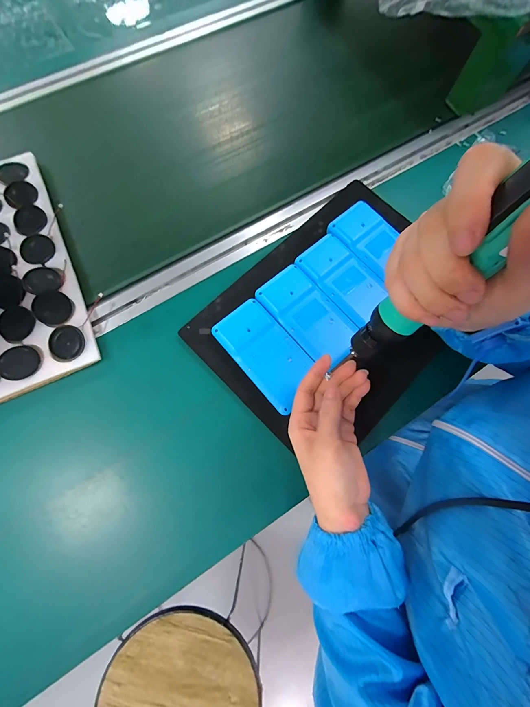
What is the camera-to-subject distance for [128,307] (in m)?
0.396

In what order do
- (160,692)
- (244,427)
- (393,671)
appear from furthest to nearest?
(160,692) > (244,427) > (393,671)

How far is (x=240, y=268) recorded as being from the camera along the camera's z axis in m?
0.405

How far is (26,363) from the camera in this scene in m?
0.350

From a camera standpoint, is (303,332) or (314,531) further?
(303,332)

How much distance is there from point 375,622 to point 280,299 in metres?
0.324

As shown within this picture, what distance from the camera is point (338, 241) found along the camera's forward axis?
395 mm

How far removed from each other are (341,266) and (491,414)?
0.229m

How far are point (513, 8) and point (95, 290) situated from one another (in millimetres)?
639

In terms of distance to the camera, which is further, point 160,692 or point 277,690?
point 277,690

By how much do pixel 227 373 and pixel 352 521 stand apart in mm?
198

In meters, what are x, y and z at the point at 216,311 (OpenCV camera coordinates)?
(-0.062, -0.054, 0.380)

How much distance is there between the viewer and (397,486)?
0.381 meters

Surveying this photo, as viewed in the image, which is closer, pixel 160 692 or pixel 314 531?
pixel 314 531

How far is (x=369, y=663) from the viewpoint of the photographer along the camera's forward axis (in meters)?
0.237

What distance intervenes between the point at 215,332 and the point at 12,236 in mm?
315

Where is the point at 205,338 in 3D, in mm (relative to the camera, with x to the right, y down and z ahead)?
(-74, -19, 367)

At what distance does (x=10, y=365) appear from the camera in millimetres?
344

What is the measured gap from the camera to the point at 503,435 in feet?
0.806

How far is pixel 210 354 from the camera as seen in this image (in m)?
0.361

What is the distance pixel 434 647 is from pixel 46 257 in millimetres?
568

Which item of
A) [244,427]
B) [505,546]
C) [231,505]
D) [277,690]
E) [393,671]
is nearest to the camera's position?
[505,546]

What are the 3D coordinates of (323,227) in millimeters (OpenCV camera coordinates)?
(82, -180, 418)
